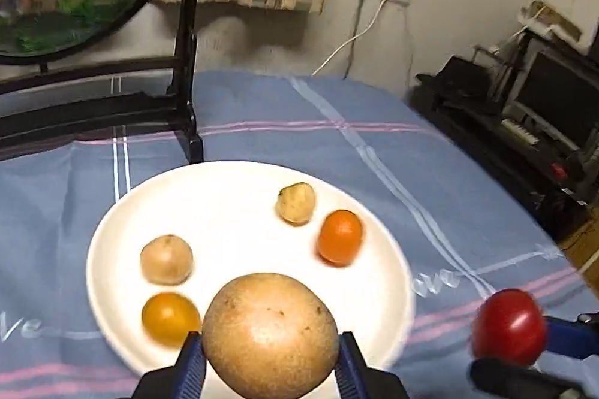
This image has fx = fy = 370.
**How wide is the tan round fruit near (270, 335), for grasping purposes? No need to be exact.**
Around 39 millimeters

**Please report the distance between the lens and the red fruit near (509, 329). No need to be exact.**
Around 127 millimeters

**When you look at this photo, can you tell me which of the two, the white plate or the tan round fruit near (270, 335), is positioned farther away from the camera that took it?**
The white plate

